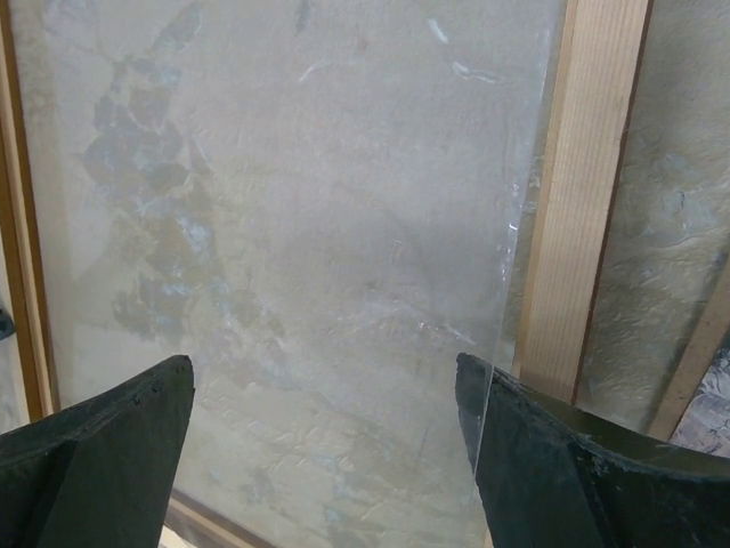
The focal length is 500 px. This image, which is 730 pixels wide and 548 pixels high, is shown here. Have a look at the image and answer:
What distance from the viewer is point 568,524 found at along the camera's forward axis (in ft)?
0.27

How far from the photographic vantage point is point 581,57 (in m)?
0.14

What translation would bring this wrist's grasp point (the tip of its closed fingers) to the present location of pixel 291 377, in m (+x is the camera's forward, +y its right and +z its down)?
(0.070, -0.020, 0.017)

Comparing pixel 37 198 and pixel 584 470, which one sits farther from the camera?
pixel 37 198

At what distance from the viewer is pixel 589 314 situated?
149 mm

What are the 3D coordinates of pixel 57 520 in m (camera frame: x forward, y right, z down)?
(0.070, -0.046, 0.037)

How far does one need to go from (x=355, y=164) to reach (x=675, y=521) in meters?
0.15

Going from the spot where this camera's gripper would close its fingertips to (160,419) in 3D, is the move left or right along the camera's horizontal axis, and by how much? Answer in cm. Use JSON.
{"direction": "left", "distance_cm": 3.6}

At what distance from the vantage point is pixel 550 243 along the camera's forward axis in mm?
153

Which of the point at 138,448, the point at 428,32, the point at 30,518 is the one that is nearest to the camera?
the point at 30,518

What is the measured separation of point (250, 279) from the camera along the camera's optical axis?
217mm

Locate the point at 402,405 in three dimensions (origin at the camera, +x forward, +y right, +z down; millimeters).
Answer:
(192, 14, 51)

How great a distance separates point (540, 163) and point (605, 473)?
10.1 cm

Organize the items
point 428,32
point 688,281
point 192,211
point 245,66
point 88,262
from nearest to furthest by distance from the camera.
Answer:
point 688,281
point 428,32
point 245,66
point 192,211
point 88,262

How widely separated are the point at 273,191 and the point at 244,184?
16 millimetres

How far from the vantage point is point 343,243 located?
0.19 meters

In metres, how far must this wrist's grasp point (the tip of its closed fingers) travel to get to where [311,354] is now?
0.06

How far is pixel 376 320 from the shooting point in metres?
0.19

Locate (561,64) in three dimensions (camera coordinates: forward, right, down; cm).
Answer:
(14.3, 5.5, -5.9)

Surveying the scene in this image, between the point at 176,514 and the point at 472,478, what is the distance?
0.20 meters

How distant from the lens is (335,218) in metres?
0.19

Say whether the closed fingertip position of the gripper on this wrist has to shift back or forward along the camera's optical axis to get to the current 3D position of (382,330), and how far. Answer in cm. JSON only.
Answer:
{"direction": "forward", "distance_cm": 4.2}

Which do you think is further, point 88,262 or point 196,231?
point 88,262

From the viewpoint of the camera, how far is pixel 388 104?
6.70 inches

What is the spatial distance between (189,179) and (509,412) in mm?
177

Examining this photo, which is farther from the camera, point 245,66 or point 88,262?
point 88,262

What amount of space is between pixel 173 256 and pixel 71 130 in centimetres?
9.9
